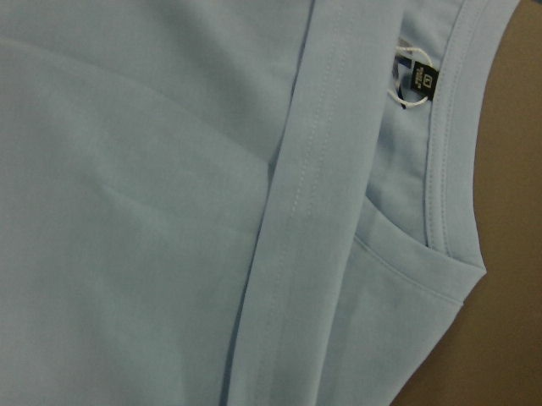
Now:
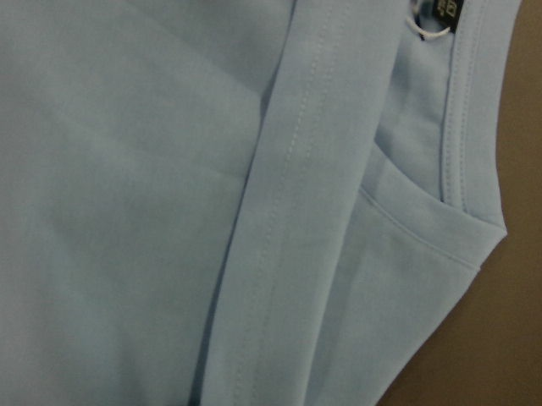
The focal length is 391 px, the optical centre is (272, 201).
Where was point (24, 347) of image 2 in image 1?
[81, 379]
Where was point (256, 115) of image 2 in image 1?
[264, 180]
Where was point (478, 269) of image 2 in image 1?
[462, 304]
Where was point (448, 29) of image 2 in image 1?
[426, 98]
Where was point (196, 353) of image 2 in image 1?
[221, 382]
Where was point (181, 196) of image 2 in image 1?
[205, 250]
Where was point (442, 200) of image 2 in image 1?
[427, 245]
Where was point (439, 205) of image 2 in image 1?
[424, 250]
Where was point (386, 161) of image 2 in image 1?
[377, 213]
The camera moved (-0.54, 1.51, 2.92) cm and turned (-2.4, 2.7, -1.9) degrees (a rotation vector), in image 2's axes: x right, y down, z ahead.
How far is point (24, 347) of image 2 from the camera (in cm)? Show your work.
In image 1: (81, 379)
Lens distortion: small
With the camera's turn undone = (81, 379) rotated by (2.4, -2.7, 1.9) degrees = (56, 357)
Parallax in x = 56 - 24 = 32 px
Pixels from centre = 56 - 272 = -216 px
Depth = (focal length * move right - pixels from centre * move ahead) / parallax = (391 * (-0.54) - (-216) * 2.92) / 32 = (-211.14 - (-630.72)) / 32 = 419.58 / 32 = 13.1 cm
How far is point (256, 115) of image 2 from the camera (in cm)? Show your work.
In image 1: (264, 180)
Lens distortion: small
With the camera's turn undone = (264, 180) rotated by (2.4, -2.7, 1.9) degrees = (246, 163)
Parallax in y = 163 - 115 = 48 px
Pixels from centre = 163 - 201 = -38 px
Depth = (focal length * move down - pixels from centre * move ahead) / parallax = (391 * 1.51 - (-38) * 2.92) / 48 = (590.41 - (-110.96)) / 48 = 701.37 / 48 = 14.6 cm
